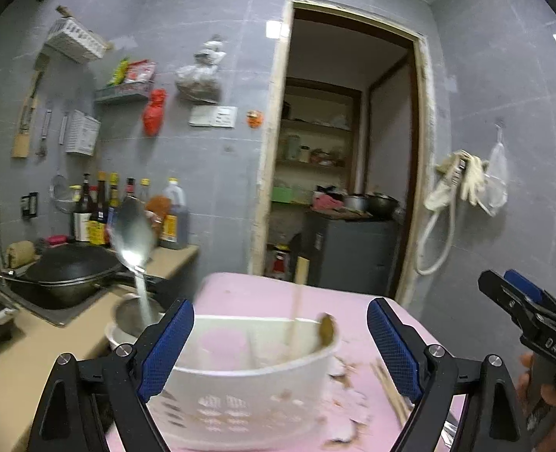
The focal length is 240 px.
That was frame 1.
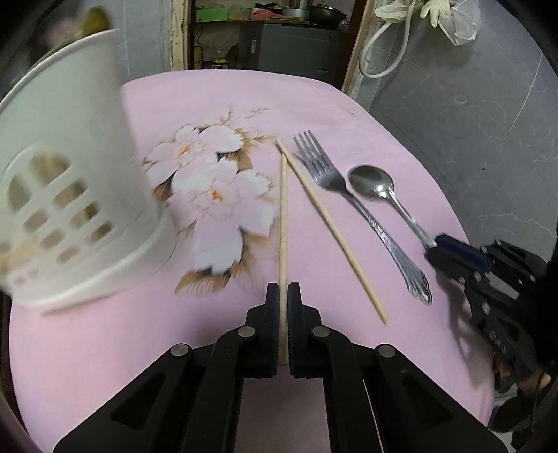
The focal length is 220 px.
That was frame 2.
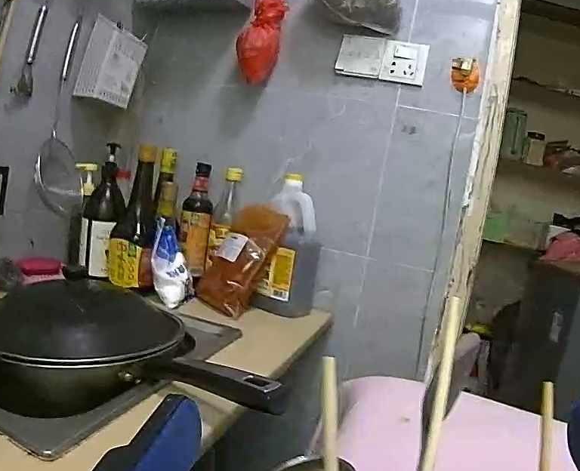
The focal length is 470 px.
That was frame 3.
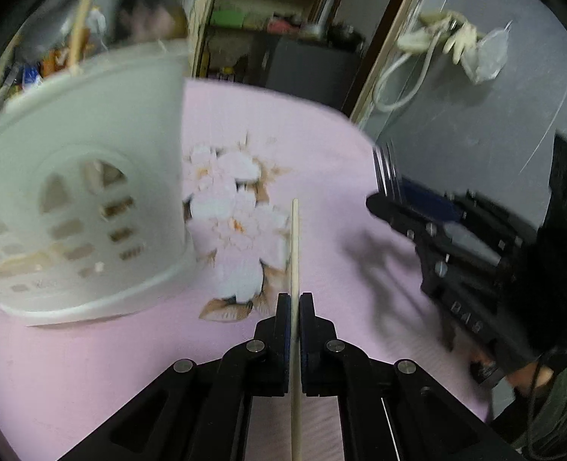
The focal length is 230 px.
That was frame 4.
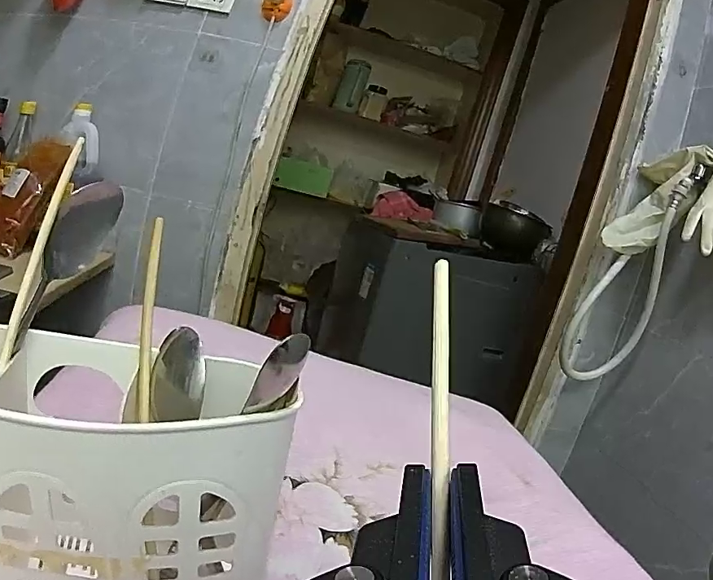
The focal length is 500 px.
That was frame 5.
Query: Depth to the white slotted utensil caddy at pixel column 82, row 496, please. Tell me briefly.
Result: Maybe 13.5 cm.
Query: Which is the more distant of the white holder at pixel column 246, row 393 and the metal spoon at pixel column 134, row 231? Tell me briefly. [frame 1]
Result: The metal spoon is more distant.
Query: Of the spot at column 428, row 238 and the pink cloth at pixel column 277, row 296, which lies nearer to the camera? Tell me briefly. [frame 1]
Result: Pretty sure it's the pink cloth at pixel column 277, row 296.
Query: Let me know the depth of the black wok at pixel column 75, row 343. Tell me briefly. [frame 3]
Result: That's 46.7 cm.
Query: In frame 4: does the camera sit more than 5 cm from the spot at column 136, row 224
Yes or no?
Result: yes
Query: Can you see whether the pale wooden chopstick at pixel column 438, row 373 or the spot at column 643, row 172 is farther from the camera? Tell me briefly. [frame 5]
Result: The spot at column 643, row 172 is further away.
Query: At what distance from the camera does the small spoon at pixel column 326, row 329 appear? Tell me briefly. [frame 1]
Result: About 18.8 cm from the camera.
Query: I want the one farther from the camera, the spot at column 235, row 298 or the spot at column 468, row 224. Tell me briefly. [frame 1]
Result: the spot at column 468, row 224
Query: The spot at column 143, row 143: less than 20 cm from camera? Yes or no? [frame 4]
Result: yes
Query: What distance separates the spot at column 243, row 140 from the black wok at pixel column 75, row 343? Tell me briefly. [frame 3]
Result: Around 57.6 cm.
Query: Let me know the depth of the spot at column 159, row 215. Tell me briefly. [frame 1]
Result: 74.6 cm, roughly.
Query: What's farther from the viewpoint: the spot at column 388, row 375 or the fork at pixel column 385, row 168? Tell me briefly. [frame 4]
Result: That would be the fork at pixel column 385, row 168.
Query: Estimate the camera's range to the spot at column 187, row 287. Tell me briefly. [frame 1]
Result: Approximately 91.2 cm.
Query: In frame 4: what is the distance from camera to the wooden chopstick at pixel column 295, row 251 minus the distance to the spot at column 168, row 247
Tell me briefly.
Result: The wooden chopstick at pixel column 295, row 251 is 3.9 cm farther back.
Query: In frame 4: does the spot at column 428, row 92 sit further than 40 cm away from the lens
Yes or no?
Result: yes
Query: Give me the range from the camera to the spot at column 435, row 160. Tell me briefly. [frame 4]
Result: Depth: 67.8 cm.
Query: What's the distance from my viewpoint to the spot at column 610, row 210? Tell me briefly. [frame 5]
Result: Maybe 97.6 cm.
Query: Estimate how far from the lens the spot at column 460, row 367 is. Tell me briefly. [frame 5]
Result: Approximately 142.1 cm.
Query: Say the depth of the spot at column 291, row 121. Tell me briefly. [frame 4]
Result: 33.6 cm, roughly.
